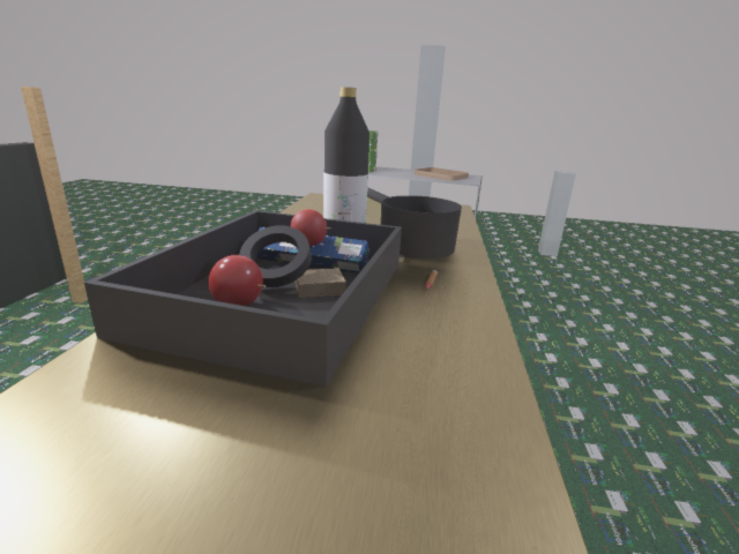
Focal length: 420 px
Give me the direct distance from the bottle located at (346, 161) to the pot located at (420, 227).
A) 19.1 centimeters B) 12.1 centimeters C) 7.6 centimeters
A

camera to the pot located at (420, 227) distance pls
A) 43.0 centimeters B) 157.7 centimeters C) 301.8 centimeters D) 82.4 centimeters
D

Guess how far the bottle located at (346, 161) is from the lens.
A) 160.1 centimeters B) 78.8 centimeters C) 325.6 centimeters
B

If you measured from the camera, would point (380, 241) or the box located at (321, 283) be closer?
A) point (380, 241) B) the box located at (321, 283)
B

